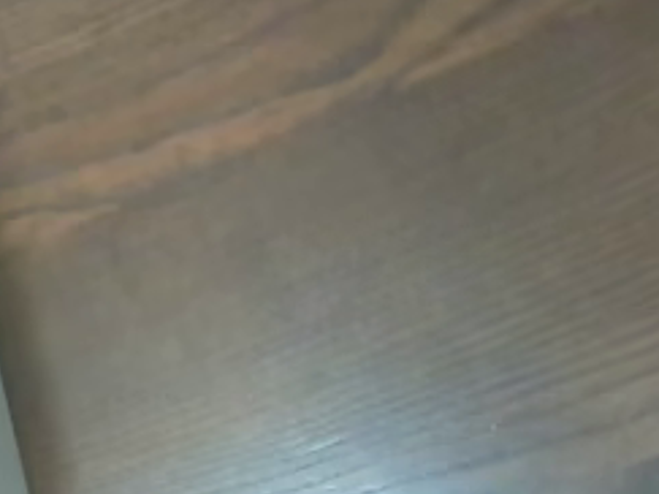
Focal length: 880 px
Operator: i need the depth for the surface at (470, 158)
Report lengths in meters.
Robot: Measured from the camera, the surface at (470, 158) is 0.384 m away.
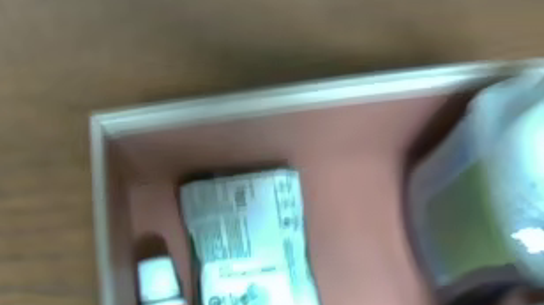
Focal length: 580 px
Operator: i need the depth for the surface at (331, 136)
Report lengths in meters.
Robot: Measured from the camera, the surface at (331, 136) is 0.261 m away.
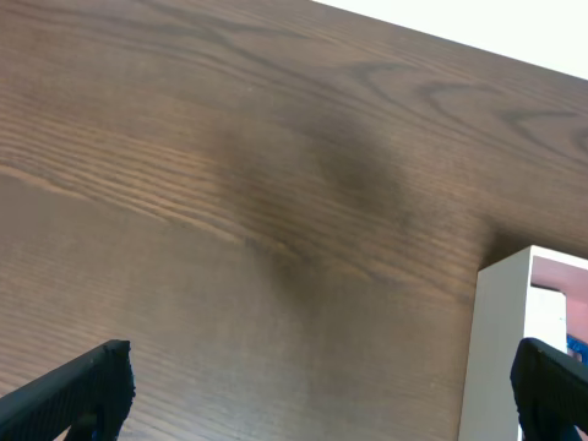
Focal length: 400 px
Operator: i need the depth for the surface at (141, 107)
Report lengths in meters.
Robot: Measured from the camera, the surface at (141, 107) is 0.451 m away.
